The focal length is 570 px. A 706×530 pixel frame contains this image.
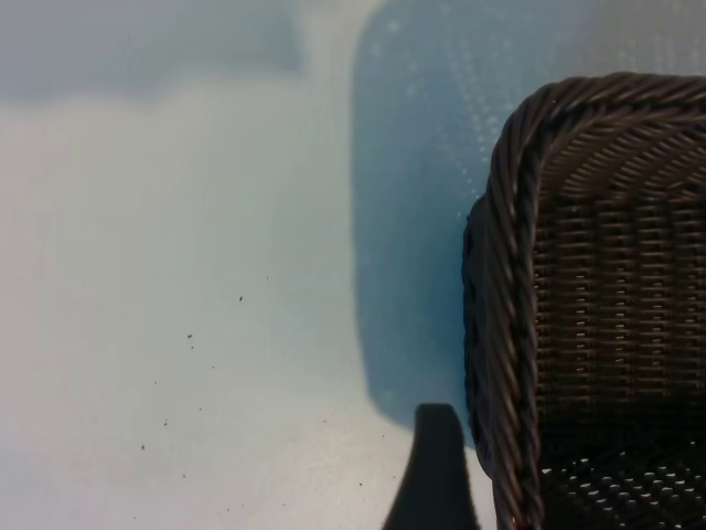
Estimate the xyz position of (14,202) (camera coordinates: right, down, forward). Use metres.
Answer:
(-0.122, -0.017, 0.204)

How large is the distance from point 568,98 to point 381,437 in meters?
0.155

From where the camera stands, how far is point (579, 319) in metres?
0.263

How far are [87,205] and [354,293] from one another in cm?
10.8

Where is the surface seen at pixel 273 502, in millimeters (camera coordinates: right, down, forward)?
(-36, 104, 236)

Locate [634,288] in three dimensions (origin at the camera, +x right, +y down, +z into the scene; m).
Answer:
(0.128, 0.018, 0.267)

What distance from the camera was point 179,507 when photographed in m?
0.226

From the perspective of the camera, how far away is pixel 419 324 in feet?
0.818

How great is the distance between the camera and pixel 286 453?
0.236 m

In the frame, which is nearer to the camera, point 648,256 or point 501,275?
point 501,275

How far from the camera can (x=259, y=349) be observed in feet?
0.758

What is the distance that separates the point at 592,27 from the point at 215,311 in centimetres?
21.2

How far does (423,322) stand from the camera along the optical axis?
0.820 feet

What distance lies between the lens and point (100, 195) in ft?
0.694

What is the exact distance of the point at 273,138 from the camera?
0.747 ft

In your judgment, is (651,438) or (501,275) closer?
(501,275)

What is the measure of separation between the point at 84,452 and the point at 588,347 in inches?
8.53

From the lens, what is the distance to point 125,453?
0.718 ft

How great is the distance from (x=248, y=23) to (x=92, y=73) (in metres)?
0.061

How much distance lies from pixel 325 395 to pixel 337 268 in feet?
0.176
